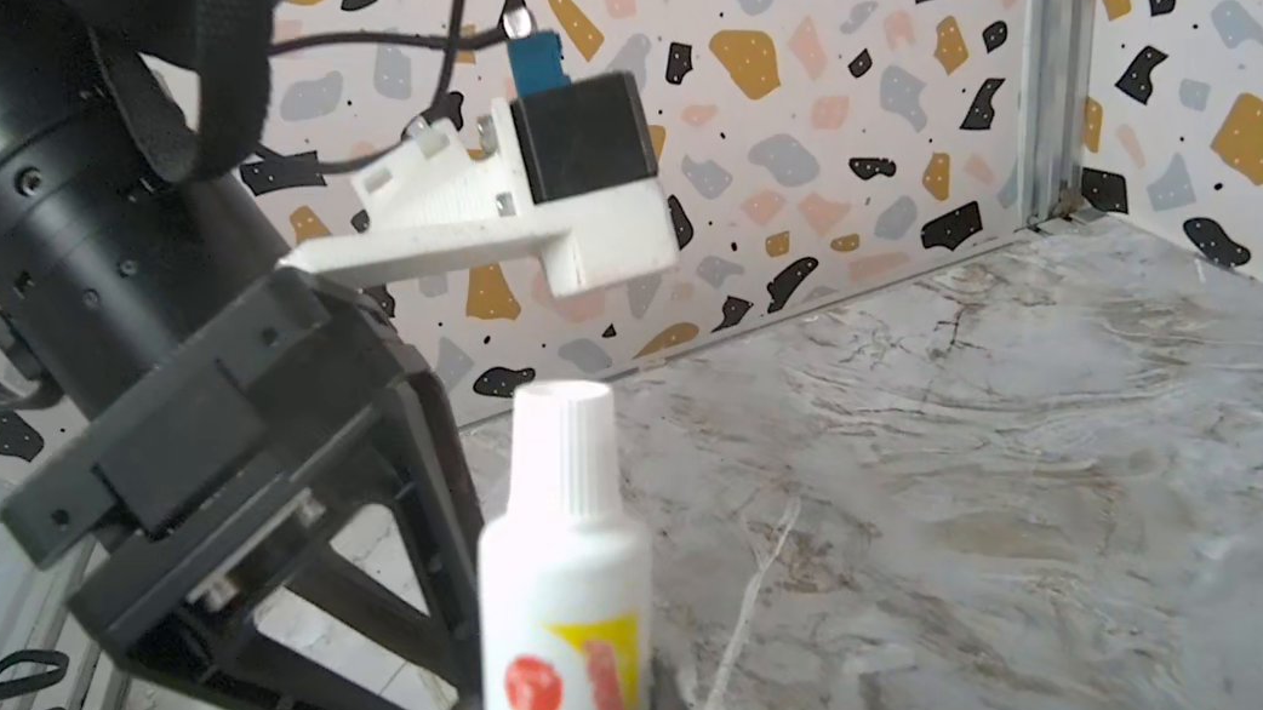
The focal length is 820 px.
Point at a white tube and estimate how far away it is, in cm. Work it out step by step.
Pixel: (565, 550)
Opposite edges: (483, 694), (646, 694)
Size in pixels = 646 − 483 = 163 px
Real size ≈ 1.6 cm
Depth = focal length × real size / size in pixels = 820 × 1.6 / 163 = 8.0 cm
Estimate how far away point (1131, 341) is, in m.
0.495
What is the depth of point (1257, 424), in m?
0.420
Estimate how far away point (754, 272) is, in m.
0.667
